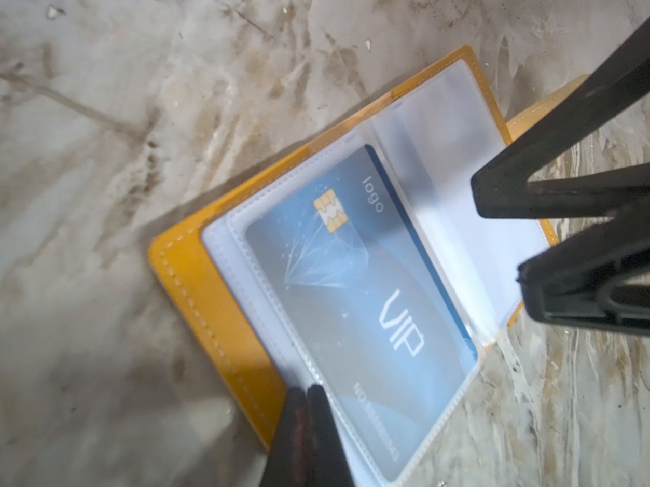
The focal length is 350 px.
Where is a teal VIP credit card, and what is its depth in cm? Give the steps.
Position in the image: (336, 247)
Edges: (305, 186), (433, 426)
Apparent size = sqrt((433 - 305)^2 + (426 - 186)^2) = 272 px
Real size: about 8.5 cm
Depth = focal length * real size / apparent size = 350 * 8.5 / 272 = 10.9 cm
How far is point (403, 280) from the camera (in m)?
0.117
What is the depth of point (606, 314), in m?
0.077
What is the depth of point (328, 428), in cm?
7.7
